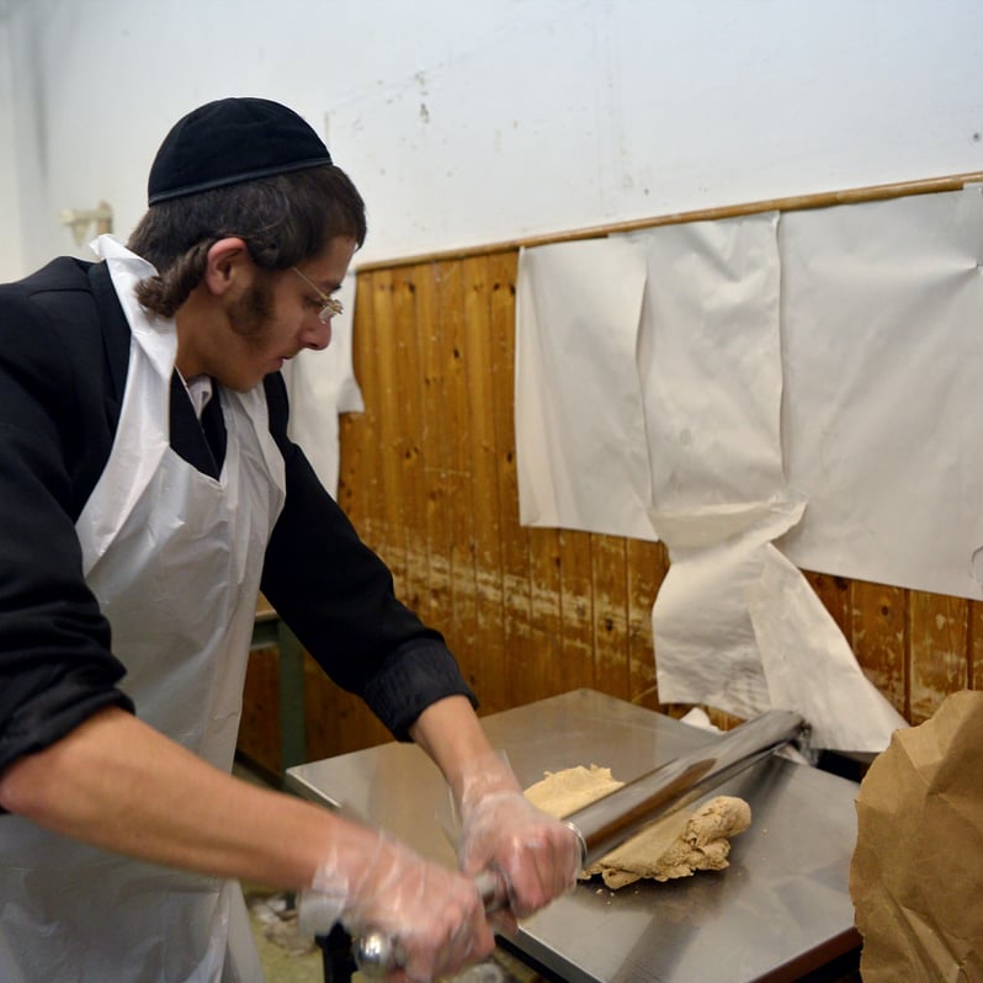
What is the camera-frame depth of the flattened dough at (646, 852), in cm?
140.8
